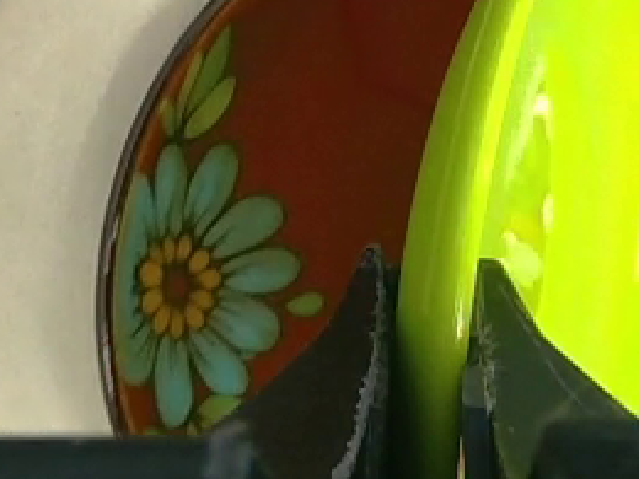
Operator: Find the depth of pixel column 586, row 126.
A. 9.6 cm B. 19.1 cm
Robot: B
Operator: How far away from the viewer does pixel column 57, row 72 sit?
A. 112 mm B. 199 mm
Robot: B
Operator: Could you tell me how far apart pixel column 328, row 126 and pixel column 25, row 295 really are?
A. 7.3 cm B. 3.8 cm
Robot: A
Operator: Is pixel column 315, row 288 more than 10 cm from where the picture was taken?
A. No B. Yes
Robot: B
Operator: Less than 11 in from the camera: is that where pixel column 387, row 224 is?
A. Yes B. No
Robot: A
